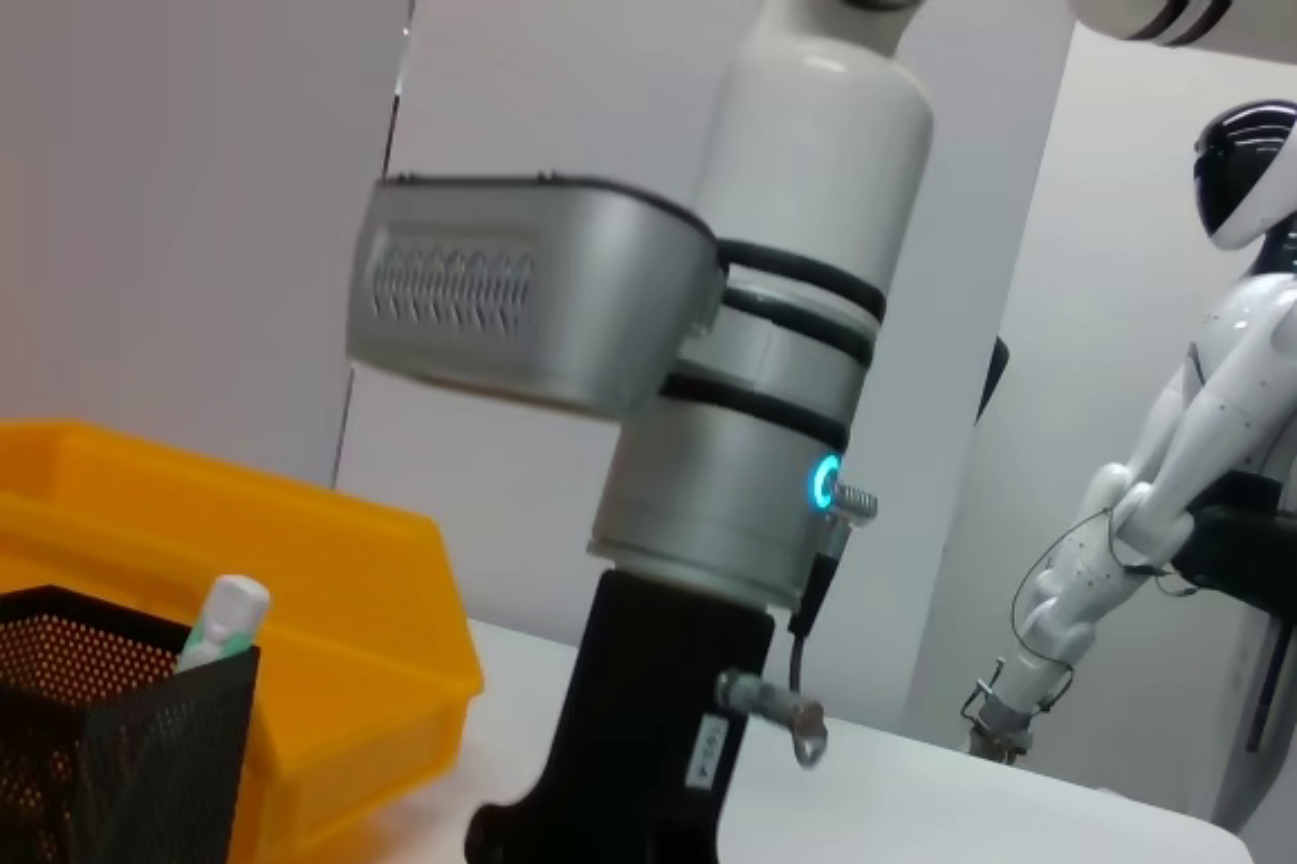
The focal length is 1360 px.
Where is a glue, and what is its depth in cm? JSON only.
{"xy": [221, 618], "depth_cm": 36.3}
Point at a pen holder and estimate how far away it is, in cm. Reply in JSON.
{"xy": [99, 831], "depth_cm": 33.1}
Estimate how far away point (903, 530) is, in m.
0.849
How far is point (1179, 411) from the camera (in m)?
2.040
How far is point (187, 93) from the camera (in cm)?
70.0
